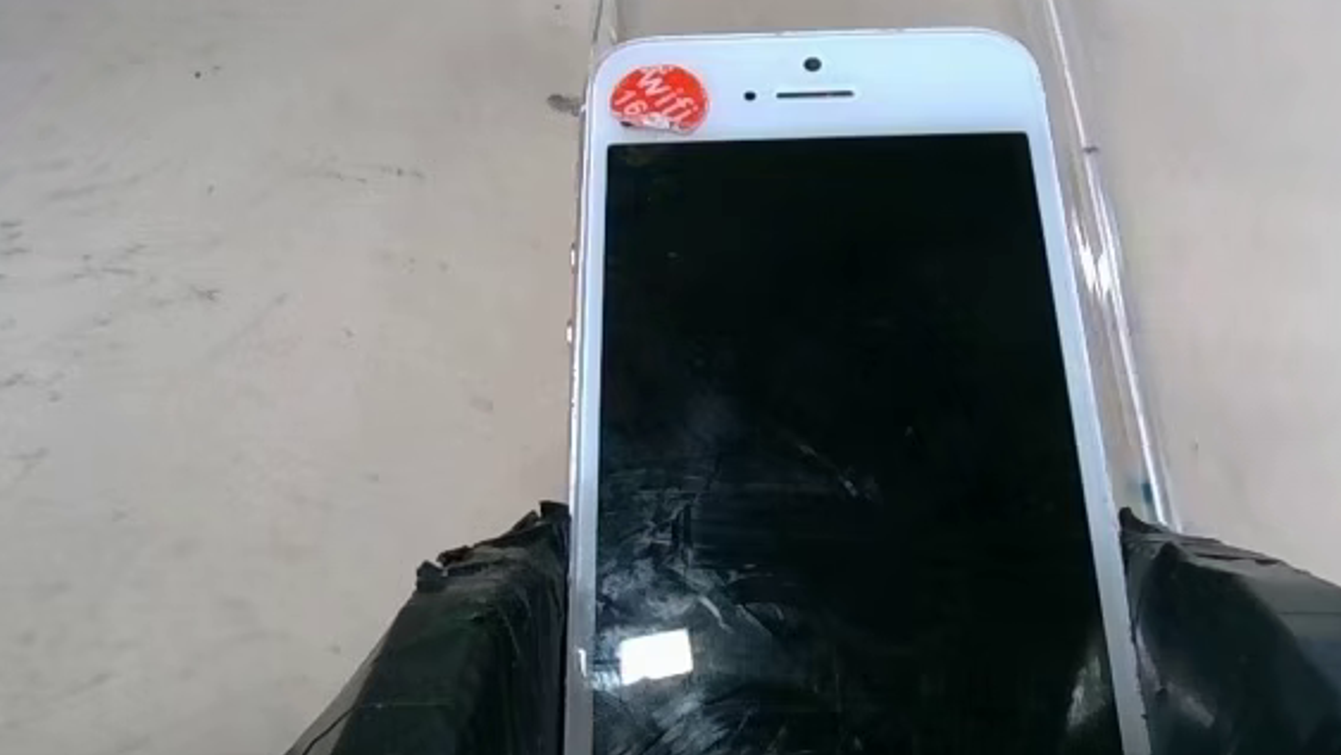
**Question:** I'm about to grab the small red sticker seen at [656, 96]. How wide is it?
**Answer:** I'd estimate 1.2 cm.

